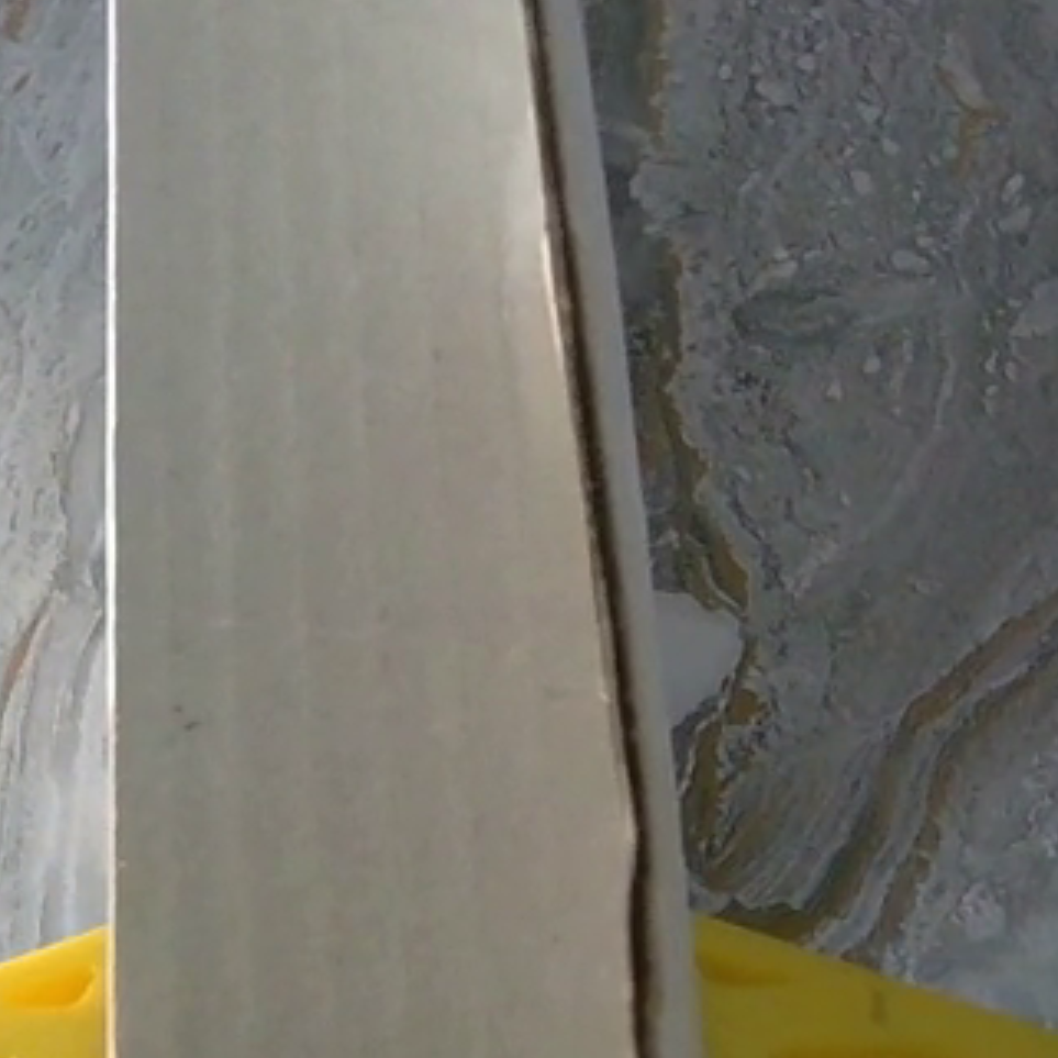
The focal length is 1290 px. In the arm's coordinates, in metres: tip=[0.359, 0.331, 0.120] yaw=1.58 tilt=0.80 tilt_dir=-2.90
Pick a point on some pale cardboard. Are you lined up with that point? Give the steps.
Pale cardboard: at (403, 1039)
Spot straight below the gripper: (398, 976)
Offset right in the picture: about 0.008 m
Offset up in the picture: about -0.002 m
Picture right, in the arm's axes = (cos(yaw), sin(yaw)) = (cos(1.58), sin(1.58)) = (-0.009, 1.000)
Picture up, in the arm's axes = (-sin(yaw), cos(yaw)) = (-1.000, -0.009)
Move = offset right * picture right + offset up * picture up = 0.008 * (-0.009, 1.000) + (-0.002) * (-1.000, -0.009) = (0.002, 0.008) m
New position = tip + move = (0.359, 0.331) + (0.002, 0.008) = (0.361, 0.339) m
Length of the move = sqrt(0.002^2 + 0.008^2) = 0.008 m
Lined up (within 0.02 m)? 0.008 < 0.02, so yes
